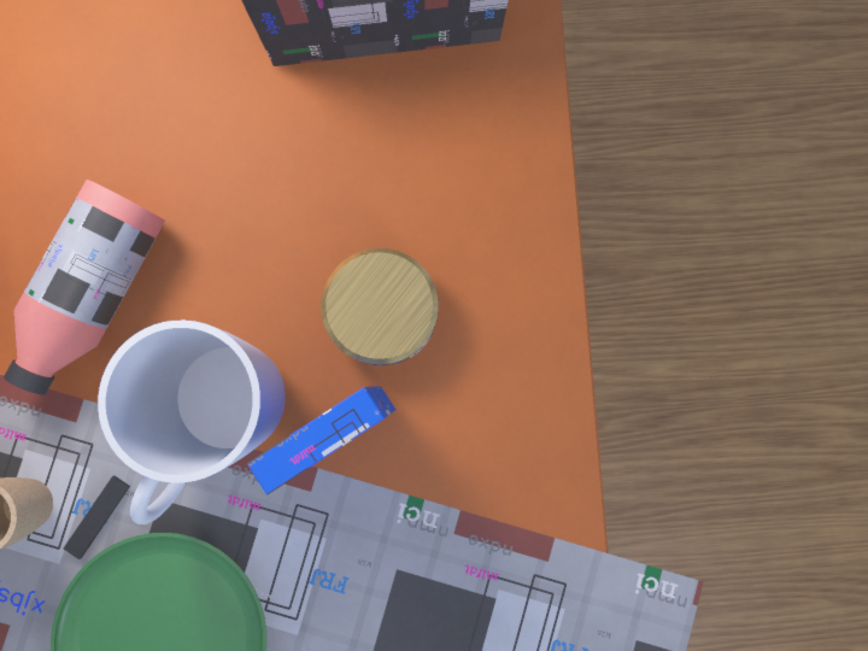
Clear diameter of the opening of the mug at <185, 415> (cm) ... 8.9
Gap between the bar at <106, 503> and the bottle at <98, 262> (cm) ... 7.7
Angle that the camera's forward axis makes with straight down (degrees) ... 5
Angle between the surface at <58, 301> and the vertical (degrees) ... 78
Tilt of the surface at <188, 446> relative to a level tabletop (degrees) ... 86
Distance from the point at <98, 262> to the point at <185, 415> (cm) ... 12.8
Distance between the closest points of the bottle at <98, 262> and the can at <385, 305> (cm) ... 12.9
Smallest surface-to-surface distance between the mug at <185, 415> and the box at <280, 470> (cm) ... 1.1
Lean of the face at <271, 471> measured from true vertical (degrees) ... 90
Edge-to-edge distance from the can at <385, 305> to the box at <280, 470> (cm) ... 1.6
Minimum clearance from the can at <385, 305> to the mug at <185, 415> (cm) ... 4.6
